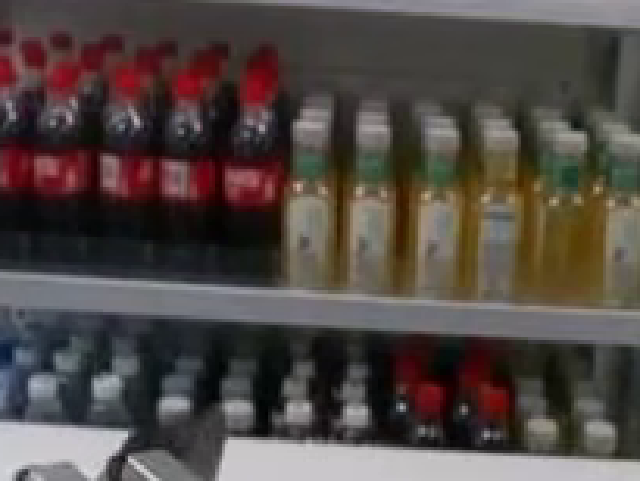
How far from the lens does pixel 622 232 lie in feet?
3.805

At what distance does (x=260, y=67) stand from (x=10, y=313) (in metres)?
0.498

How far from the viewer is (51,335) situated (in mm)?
1401

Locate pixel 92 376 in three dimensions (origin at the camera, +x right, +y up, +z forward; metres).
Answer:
(-0.279, -0.165, 1.300)

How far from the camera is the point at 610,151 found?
115.8 cm

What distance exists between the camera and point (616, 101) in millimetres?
1422

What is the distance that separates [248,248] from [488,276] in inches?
10.92

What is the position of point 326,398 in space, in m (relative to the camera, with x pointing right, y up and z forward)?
(0.010, -0.194, 1.300)

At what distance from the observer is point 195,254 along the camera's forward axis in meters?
1.196

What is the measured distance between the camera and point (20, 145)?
3.825 ft

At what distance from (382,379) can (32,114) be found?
53.7cm

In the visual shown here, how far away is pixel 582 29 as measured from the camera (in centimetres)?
142.7

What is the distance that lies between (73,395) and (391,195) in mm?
459

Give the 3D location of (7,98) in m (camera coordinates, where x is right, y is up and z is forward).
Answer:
(-0.347, 0.160, 1.164)

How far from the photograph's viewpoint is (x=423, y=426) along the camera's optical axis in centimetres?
119.7

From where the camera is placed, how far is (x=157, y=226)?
1196 millimetres

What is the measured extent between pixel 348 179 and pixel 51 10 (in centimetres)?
55.7
